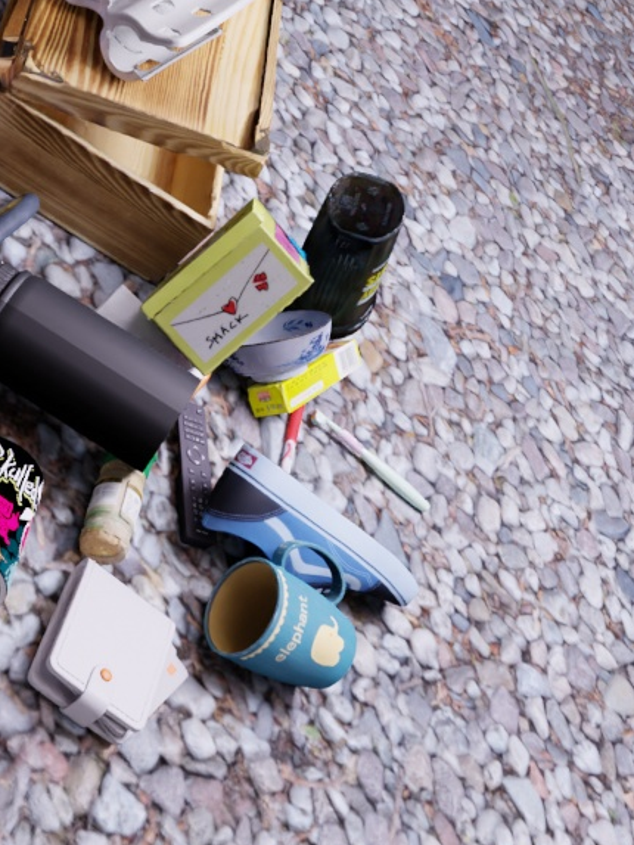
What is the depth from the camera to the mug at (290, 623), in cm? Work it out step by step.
Edge pixels: (204, 630), (355, 630)
Physical span across the line of sight ≈ 12.0 cm
Span in the image = 355 − 204 = 151 px
Focal length ≈ 1350 px
Depth = focal length × physical span ÷ span in the image = 1350 × 12.0 ÷ 151 = 107.3 cm
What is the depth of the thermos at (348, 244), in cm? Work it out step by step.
Edge pixels: (388, 180), (332, 338)
Physical span across the line of sight ≈ 15.8 cm
Span in the image = √((388 − 332)² + (338 − 180)²) = 168 px
Depth = focal length × physical span ÷ span in the image = 1350 × 15.8 ÷ 168 = 127.0 cm
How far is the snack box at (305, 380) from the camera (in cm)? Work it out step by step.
Edge pixels: (251, 409), (359, 352)
Physical span across the line of sight ≈ 11.7 cm
Span in the image = √((359 − 251)² + (409 − 352)²) = 122 px
Depth = focal length × physical span ÷ span in the image = 1350 × 11.7 ÷ 122 = 129.5 cm
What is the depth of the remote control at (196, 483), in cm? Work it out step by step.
Edge pixels: (195, 401), (195, 547)
Physical span across the line of sight ≈ 12.3 cm
Span in the image = 547 − 401 = 146 px
Depth = focal length × physical span ÷ span in the image = 1350 × 12.3 ÷ 146 = 113.7 cm
